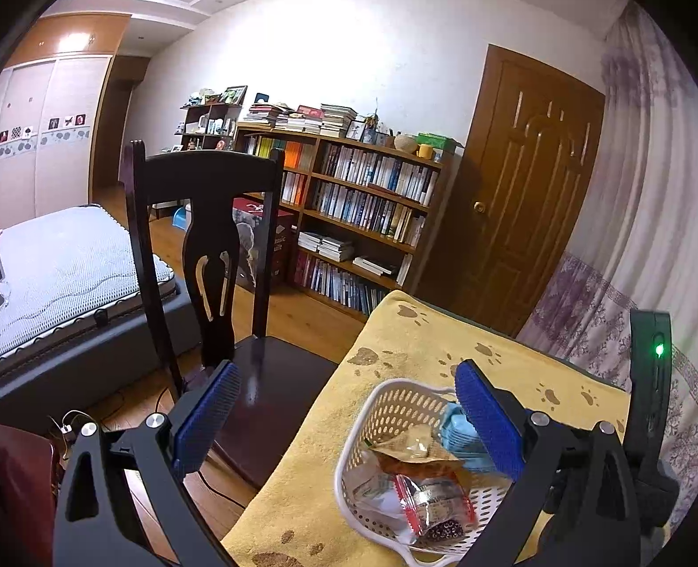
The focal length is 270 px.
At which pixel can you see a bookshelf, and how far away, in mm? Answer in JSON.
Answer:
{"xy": [362, 205], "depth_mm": 1669}

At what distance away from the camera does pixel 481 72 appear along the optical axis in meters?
1.194

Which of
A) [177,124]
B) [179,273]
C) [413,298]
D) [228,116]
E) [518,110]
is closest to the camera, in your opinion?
[413,298]

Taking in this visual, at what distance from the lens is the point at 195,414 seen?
0.070 metres

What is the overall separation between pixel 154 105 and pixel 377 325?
14.981 feet

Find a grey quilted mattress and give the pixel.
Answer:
(61, 272)

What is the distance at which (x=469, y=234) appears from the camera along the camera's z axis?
1587 mm

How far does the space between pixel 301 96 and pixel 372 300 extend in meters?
1.672

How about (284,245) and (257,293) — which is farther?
(284,245)

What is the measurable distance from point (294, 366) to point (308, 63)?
7.241 ft

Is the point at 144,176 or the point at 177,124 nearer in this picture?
the point at 144,176

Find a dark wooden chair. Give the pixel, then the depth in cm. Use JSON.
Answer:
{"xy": [207, 210], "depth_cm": 50.1}

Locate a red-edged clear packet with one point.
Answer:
[432, 497]

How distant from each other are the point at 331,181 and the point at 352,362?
1489mm

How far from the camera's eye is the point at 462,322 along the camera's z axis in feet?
1.727

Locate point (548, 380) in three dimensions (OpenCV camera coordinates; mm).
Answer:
(405, 194, 416)

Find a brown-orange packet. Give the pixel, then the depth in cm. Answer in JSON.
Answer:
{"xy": [419, 449], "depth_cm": 18.8}

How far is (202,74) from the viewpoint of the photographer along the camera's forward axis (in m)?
2.104

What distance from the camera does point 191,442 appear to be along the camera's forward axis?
63mm

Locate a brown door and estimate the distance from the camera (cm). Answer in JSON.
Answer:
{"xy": [521, 192], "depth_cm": 136.1}

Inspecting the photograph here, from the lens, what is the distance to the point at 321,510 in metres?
0.165

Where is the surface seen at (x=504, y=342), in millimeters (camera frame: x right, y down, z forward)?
(334, 124, 505)

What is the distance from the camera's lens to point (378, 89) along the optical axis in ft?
4.971
